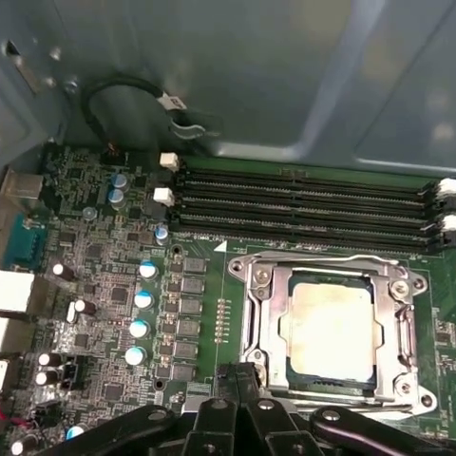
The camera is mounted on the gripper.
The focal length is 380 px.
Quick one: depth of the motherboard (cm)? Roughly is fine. 19 centimeters.
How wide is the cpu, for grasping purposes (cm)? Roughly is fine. 4 centimeters.
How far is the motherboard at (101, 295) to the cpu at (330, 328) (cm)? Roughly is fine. 11 centimeters.
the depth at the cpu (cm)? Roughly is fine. 18 centimeters.
